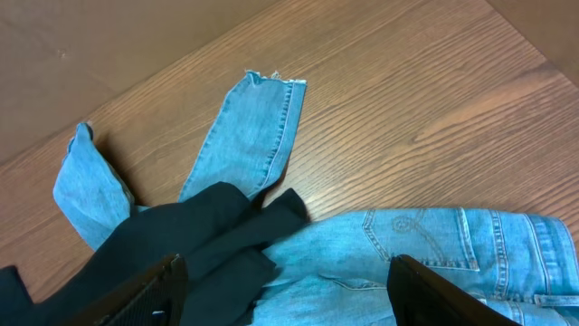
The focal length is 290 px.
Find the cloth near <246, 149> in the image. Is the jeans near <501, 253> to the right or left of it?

right

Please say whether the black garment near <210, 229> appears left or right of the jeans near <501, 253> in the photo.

left

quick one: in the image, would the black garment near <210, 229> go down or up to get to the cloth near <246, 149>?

up

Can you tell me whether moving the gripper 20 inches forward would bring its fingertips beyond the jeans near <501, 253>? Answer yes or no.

yes

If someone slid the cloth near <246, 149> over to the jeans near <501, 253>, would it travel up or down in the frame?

down

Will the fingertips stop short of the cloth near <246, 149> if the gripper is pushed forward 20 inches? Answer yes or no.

no

